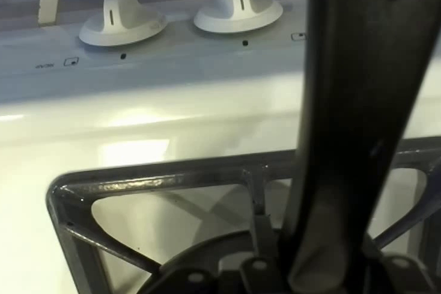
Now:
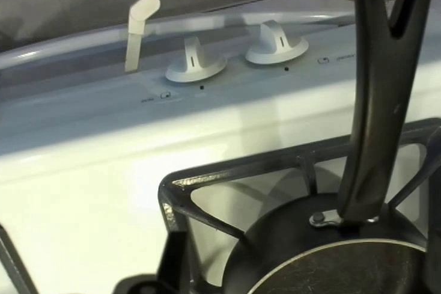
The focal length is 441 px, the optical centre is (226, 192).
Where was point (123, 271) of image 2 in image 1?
[6, 292]
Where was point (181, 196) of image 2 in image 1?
[75, 209]
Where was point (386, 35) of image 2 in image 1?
out of view
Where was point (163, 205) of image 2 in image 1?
[53, 217]
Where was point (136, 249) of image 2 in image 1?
[19, 271]
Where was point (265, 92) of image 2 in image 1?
[207, 73]
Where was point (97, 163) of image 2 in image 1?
out of view
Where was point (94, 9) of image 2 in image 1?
out of view
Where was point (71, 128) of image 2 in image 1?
out of view
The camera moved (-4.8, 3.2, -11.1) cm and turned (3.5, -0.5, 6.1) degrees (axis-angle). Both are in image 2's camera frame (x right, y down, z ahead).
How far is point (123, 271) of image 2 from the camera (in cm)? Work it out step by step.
Same point in image 1: (6, 292)
Lens distortion: small
With the camera's turn undone = (6, 292) rotated by (-3.5, 0.5, -6.1) degrees = (20, 343)
Parallax in x = 20 - 123 = -103 px
Pixels from centre = 20 - 226 = -206 px
Depth = (focal length * move right - pixels from centre * move ahead) / parallax = (441 * (-4.8) - (-206) * (-11.1)) / (-103) = (-2116.8 - 2286.6) / (-103) = -4403.4 / (-103) = 42.8 cm
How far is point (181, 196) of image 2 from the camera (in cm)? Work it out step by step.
Same point in image 1: (75, 209)
Lens distortion: small
With the camera's turn undone = (75, 209) rotated by (-3.5, 0.5, -6.1) degrees = (83, 252)
Parallax in x = 83 - 181 = -98 px
Pixels from centre = 83 - 226 = -143 px
Depth = (focal length * move right - pixels from centre * move ahead) / parallax = (441 * (-4.8) - (-143) * (-11.1)) / (-98) = (-2116.8 - 1587.3) / (-98) = -3704.1 / (-98) = 37.8 cm
